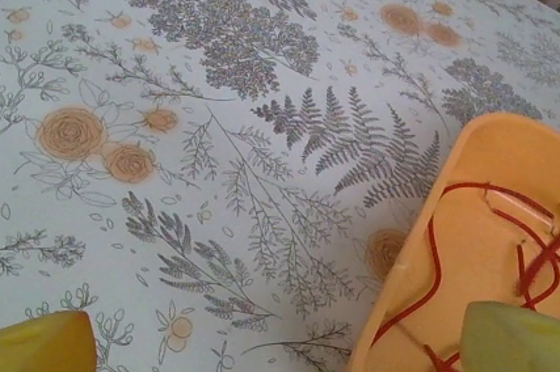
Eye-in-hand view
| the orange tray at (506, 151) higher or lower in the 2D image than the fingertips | higher |
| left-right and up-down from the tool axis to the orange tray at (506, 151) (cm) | 15.6 to the right / 7.8 down |
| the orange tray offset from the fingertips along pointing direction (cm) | 23.3 |
